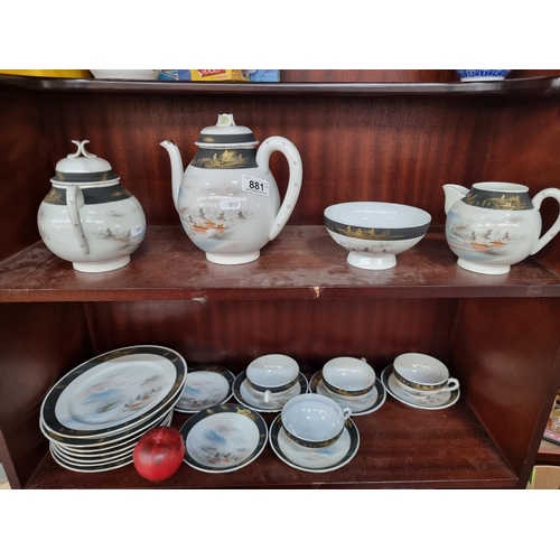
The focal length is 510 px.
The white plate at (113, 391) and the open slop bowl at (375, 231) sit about 0.475 m from each other.
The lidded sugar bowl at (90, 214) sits 0.600 m from the camera.
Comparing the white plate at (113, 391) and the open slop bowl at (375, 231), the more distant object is the white plate.
